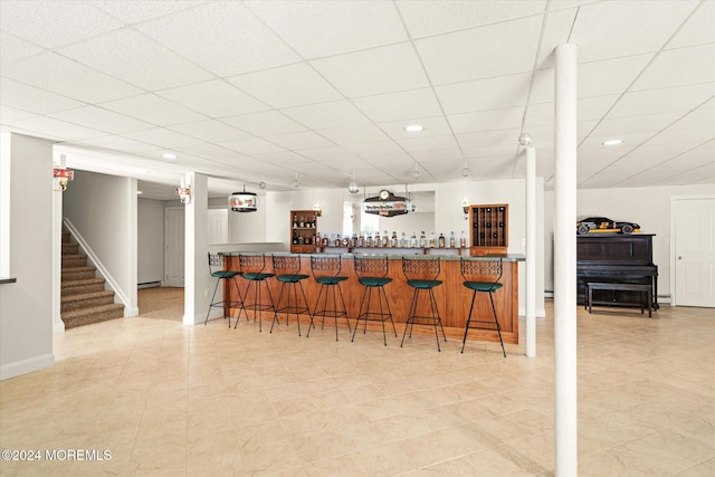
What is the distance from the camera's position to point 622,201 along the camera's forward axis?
7965 millimetres

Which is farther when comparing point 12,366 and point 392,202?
point 392,202

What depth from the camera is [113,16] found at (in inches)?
71.2

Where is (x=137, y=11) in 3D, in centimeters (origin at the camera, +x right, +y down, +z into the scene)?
(-105, -108, 178)

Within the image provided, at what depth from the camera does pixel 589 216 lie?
26.7 feet

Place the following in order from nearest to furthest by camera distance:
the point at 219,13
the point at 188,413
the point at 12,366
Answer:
1. the point at 219,13
2. the point at 188,413
3. the point at 12,366

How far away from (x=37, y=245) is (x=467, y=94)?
15.3ft

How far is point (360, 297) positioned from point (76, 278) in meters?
5.35

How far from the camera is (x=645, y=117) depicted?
11.2 feet

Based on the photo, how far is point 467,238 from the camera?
24.7 feet

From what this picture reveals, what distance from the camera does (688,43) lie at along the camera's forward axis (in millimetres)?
2088

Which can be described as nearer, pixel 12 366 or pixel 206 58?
pixel 206 58

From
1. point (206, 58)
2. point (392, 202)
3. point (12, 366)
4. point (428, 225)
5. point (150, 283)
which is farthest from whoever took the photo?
point (428, 225)

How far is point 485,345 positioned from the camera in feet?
15.9

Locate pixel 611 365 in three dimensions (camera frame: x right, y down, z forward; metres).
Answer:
(2.79, 1.40, 4.08)

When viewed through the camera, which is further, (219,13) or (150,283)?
(150,283)

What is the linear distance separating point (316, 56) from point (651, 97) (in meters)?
2.65

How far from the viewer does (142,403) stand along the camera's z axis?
3160mm

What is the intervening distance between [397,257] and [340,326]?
4.63 ft

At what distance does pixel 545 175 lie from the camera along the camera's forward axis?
643cm

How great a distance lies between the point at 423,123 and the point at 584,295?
19.7 ft

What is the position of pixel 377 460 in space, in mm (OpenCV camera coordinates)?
(123, 1403, 2352)

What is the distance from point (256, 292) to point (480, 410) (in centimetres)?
447
